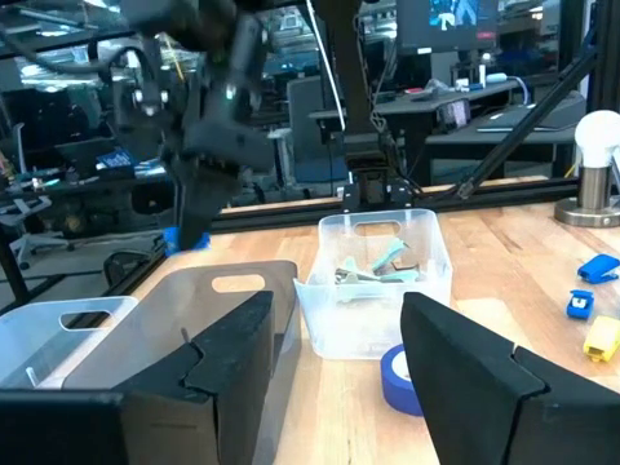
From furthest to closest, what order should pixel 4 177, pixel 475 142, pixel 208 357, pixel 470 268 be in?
1. pixel 4 177
2. pixel 475 142
3. pixel 470 268
4. pixel 208 357

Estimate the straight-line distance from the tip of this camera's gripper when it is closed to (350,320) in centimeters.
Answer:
30.1

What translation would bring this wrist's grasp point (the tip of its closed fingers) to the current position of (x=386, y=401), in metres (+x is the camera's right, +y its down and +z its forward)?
(0.057, 0.121, 0.240)

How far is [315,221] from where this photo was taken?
0.813m

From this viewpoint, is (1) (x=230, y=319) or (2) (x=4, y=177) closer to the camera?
(1) (x=230, y=319)

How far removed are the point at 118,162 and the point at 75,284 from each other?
1169 millimetres

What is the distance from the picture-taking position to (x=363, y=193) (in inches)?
27.54

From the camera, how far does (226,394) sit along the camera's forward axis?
0.210 ft

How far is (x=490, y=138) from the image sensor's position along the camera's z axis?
3.728ft

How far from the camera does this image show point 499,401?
0.208ft

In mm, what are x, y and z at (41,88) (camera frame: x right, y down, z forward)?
(-2279, -1223, 3469)

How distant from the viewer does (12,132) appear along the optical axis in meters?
3.438

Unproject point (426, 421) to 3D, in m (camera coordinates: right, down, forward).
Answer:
(0.025, 0.041, 0.090)

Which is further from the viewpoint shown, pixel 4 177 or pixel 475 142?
pixel 4 177

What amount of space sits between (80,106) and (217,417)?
13.608ft

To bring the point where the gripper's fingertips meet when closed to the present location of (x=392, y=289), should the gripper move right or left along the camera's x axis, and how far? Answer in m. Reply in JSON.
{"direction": "right", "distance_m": 0.067}

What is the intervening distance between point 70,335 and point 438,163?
3.476 feet

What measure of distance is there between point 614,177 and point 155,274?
0.740 meters

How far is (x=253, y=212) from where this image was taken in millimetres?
869

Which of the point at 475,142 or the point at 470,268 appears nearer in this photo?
the point at 470,268

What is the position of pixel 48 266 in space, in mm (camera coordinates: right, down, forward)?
(-2165, 284, 3371)

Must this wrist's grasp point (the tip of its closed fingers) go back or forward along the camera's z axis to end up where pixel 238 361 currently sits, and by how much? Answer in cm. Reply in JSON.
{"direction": "back", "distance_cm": 3.9}

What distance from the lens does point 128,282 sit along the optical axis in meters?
0.622

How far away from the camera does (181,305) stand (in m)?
0.459

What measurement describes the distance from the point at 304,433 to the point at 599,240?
508mm

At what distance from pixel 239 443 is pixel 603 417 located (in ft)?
0.180

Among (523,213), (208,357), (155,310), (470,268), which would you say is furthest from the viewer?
(523,213)
